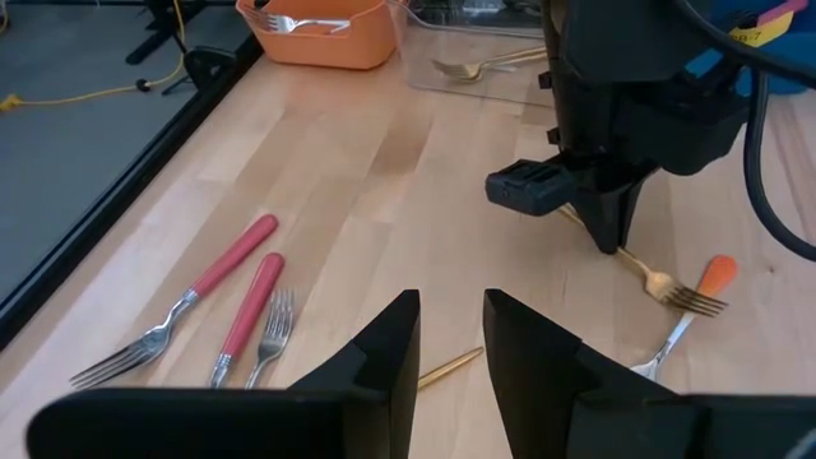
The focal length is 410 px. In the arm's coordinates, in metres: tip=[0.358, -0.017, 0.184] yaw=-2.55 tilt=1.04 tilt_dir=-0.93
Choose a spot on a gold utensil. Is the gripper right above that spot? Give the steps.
Gold utensil: pixel (466, 72)
Going straight down, the gripper lands: below the picture
Gap right in the picture: about 0.042 m
Gap up in the picture: about 0.397 m
Picture right, in the arm's axes = (cos(yaw), sin(yaw)) = (cos(-2.55), sin(-2.55)) = (-0.830, -0.558)
Picture up, in the arm's axes = (-sin(yaw), cos(yaw)) = (0.558, -0.830)
Move = gap right * picture right + gap up * picture up = 0.042 * (-0.830, -0.558) + 0.397 * (0.558, -0.830) = (0.187, -0.353) m
Target = tip + move = (0.358, -0.017) + (0.187, -0.353) = (0.545, -0.370) m
Length of the move = sqrt(0.187^2 + (-0.353)^2) = 0.399 m
Lined up (within 0.02 m)? 0.399 >= 0.02, so no
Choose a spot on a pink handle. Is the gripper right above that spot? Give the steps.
Pink handle: pixel (262, 228)
Going straight down, the gripper lands: below the picture
Gap right in the picture: about -0.167 m
Gap up in the picture: about 0.195 m
Picture right, in the arm's axes = (cos(yaw), sin(yaw)) = (cos(-2.55), sin(-2.55)) = (-0.830, -0.558)
Picture up, in the arm's axes = (-sin(yaw), cos(yaw)) = (0.558, -0.830)
Move = gap right * picture right + gap up * picture up = -0.167 * (-0.830, -0.558) + 0.195 * (0.558, -0.830) = (0.247, -0.069) m
Target = tip + move = (0.358, -0.017) + (0.247, -0.069) = (0.605, -0.086) m
Length of the move = sqrt(0.247^2 + (-0.069)^2) = 0.256 m
Lined up (within 0.02 m)? 0.256 >= 0.02, so no
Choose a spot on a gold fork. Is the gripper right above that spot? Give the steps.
Gold fork: pixel (667, 291)
Going straight down, the gripper lands: below the picture
Gap right in the picture: about 0.168 m
Gap up in the picture: about 0.108 m
Picture right, in the arm's axes = (cos(yaw), sin(yaw)) = (cos(-2.55), sin(-2.55)) = (-0.830, -0.558)
Picture up, in the arm's axes = (-sin(yaw), cos(yaw)) = (0.558, -0.830)
Move = gap right * picture right + gap up * picture up = 0.168 * (-0.830, -0.558) + 0.108 * (0.558, -0.830) = (-0.079, -0.183) m
Target = tip + move = (0.358, -0.017) + (-0.079, -0.183) = (0.279, -0.200) m
Length of the move = sqrt((-0.079)^2 + (-0.183)^2) = 0.199 m
Lined up (within 0.02 m)? 0.199 >= 0.02, so no
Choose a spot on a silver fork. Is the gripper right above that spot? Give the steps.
Silver fork: pixel (278, 320)
Going straight down, the gripper lands: below the picture
Gap right in the picture: about -0.134 m
Gap up in the picture: about 0.103 m
Picture right, in the arm's axes = (cos(yaw), sin(yaw)) = (cos(-2.55), sin(-2.55)) = (-0.830, -0.558)
Picture up, in the arm's axes = (-sin(yaw), cos(yaw)) = (0.558, -0.830)
Move = gap right * picture right + gap up * picture up = -0.134 * (-0.830, -0.558) + 0.103 * (0.558, -0.830) = (0.169, -0.011) m
Target = tip + move = (0.358, -0.017) + (0.169, -0.011) = (0.527, -0.028) m
Length of the move = sqrt(0.169^2 + (-0.011)^2) = 0.169 m
Lined up (within 0.02 m)? 0.169 >= 0.02, so no
